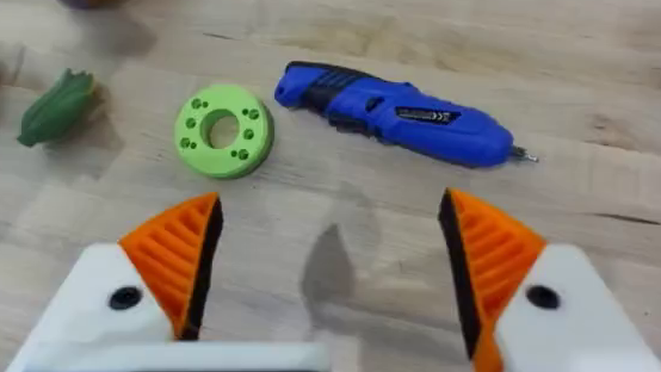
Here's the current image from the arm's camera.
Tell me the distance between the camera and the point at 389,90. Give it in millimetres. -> 366 millimeters
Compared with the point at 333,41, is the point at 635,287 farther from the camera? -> no
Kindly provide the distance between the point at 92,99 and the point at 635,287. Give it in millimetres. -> 524 millimeters
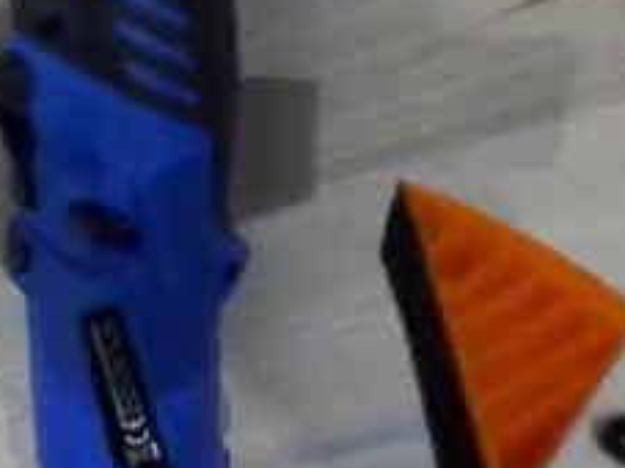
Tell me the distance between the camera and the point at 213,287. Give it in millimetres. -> 229 millimeters
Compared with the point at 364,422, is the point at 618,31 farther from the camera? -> no
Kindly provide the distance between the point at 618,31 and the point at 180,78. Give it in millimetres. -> 118 millimeters
